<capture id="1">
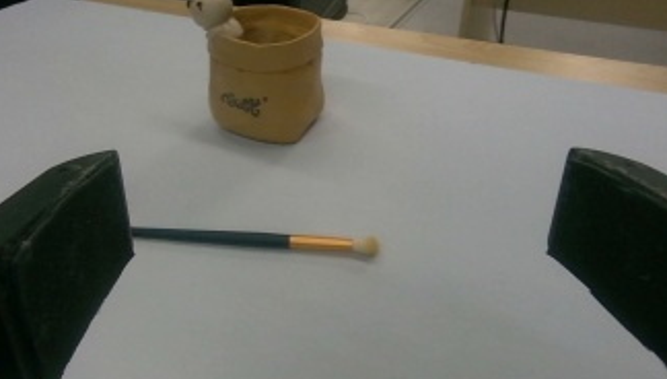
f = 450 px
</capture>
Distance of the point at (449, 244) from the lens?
247 millimeters
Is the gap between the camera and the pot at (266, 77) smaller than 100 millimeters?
no
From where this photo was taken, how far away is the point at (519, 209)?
266 millimeters
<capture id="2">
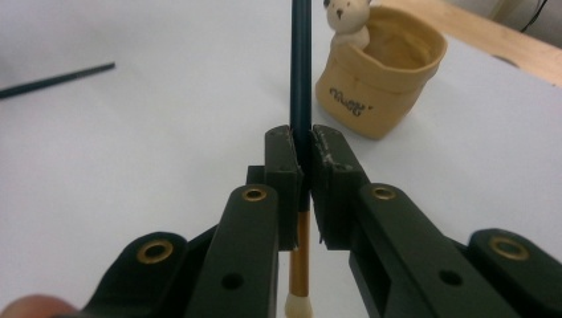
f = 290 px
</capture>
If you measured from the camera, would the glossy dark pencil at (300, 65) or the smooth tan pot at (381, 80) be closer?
the glossy dark pencil
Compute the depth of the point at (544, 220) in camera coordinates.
208 millimeters
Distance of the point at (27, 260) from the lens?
196 millimeters
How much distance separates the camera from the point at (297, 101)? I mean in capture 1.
303 millimeters
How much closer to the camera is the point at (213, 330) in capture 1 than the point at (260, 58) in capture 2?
96 millimeters
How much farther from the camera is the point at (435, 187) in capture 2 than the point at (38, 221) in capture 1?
160 millimeters
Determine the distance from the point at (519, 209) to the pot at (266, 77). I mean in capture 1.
174 millimeters
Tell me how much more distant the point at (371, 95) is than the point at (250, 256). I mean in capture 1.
130 millimeters
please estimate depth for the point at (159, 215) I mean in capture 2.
213 millimeters
